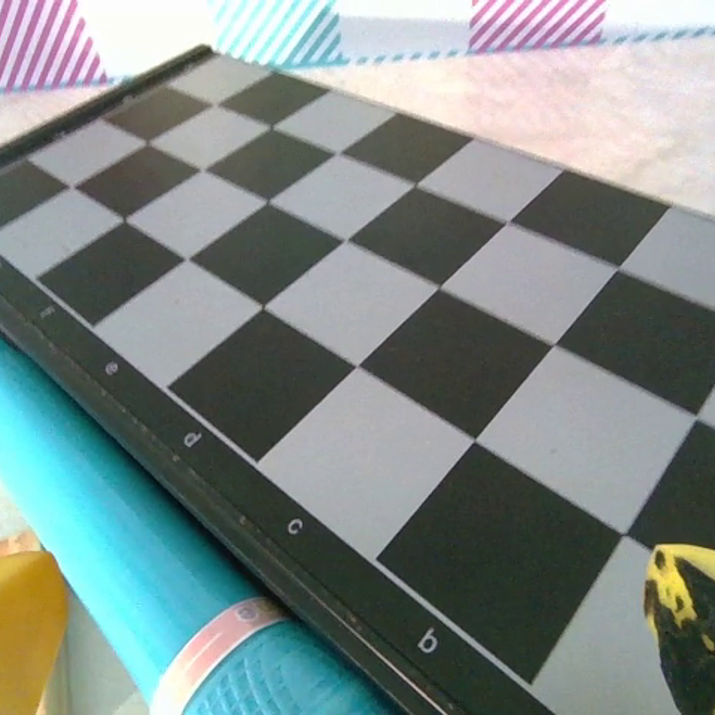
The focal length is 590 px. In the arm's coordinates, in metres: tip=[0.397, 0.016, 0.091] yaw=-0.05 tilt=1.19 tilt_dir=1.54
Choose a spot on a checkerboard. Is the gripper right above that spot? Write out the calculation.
Checkerboard: at (466, 371)
Where the gripper would land: (365, 648)
Error right in the picture ~ 0.031 m
Error up in the picture ~ 0.071 m
Picture right, in the arm's axes = (cos(yaw), sin(yaw)) = (cos(-0.05), sin(-0.05)) = (0.999, -0.050)
Picture up, in the arm's axes = (-sin(yaw), cos(yaw)) = (0.050, 0.999)
Move = error right * picture right + error up * picture up = 0.031 * (0.999, -0.050) + 0.071 * (0.050, 0.999) = (0.035, 0.069) m
Target = tip + move = (0.397, 0.016) + (0.035, 0.069) = (0.432, 0.085) m
Length of the move = sqrt(0.035**2 + 0.069**2) = 0.077 m
Lined up (within 0.02 m)? 0.077 >= 0.02, so no
